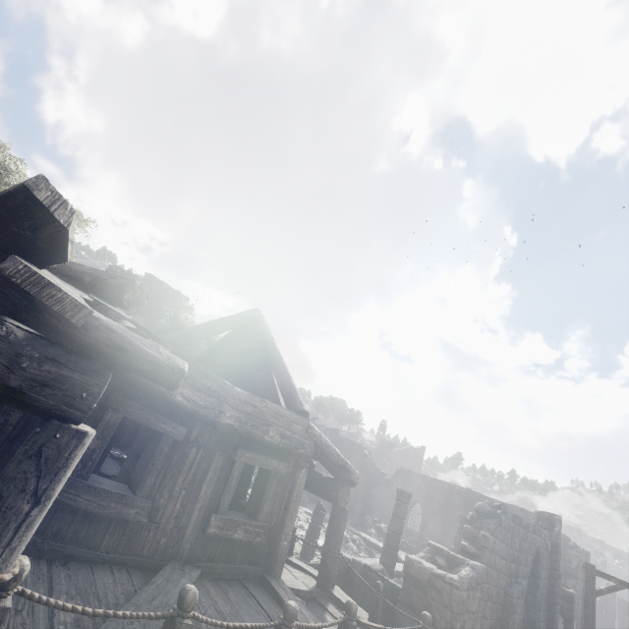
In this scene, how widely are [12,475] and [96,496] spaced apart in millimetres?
2541

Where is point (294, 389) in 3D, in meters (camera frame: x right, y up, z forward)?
(-0.50, -1.85, 7.75)

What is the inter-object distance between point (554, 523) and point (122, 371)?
2388 centimetres

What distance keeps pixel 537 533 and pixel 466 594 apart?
984 centimetres

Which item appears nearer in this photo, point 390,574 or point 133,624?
point 133,624

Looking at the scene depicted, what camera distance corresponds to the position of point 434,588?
7.39 m

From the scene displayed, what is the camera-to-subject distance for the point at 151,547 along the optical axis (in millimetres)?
4844

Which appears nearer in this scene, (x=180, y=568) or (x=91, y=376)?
(x=91, y=376)

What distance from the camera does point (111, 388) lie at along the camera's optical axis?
4777 mm

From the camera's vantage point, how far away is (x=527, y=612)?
1373 centimetres

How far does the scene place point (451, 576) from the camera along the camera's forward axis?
7430 mm

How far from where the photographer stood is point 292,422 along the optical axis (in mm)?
6949

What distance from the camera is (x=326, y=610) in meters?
6.55

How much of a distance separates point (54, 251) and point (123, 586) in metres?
4.54

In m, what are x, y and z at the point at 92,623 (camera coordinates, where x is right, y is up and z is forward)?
(-2.33, -3.25, 3.31)

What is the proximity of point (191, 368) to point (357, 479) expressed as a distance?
17.9 ft

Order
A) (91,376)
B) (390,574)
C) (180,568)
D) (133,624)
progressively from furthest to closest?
(390,574) > (180,568) > (133,624) > (91,376)

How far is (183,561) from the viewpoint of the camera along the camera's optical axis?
5.12m

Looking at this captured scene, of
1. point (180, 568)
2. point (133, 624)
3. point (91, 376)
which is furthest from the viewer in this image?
point (180, 568)

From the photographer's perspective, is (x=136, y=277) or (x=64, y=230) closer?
(x=64, y=230)

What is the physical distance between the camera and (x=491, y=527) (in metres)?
9.89

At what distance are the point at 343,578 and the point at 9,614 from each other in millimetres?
8516

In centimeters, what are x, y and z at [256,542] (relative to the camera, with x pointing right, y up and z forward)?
(-111, -431, 595)
